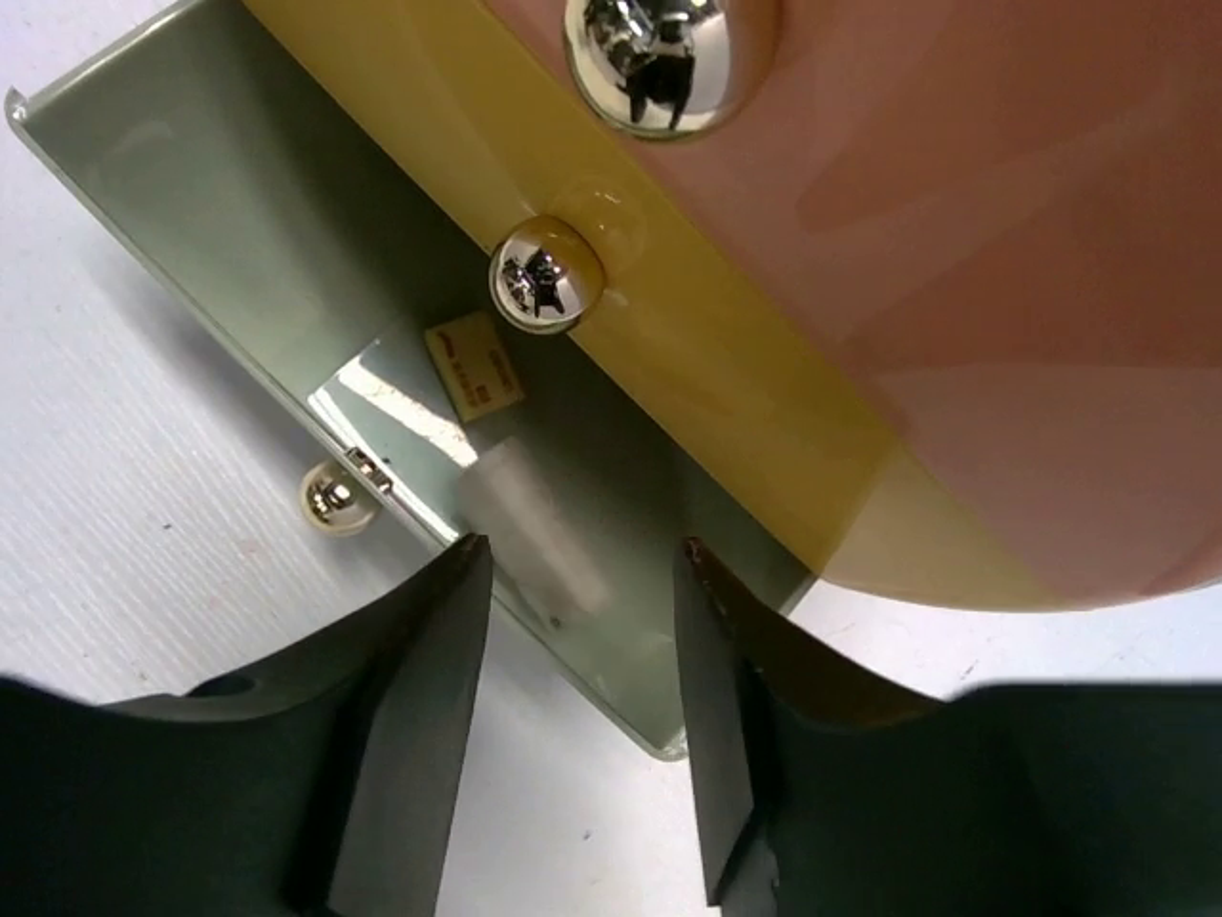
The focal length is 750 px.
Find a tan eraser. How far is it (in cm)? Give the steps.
Pixel: (474, 363)
Endpoints: (453, 319), (494, 412)
Size in the image = sqrt((494 - 453)^2 + (412 - 319)^2) = 102 px
Actual size: about 3.3 cm
Distance = focal length * actual size / size in the image = 750 * 3.3 / 102 = 24.3 cm
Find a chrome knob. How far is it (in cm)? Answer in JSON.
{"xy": [547, 279], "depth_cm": 14.2}
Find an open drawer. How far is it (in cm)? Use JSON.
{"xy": [209, 190], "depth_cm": 20.4}
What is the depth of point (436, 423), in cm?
25.3
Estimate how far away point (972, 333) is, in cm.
8.9
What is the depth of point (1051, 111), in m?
0.06
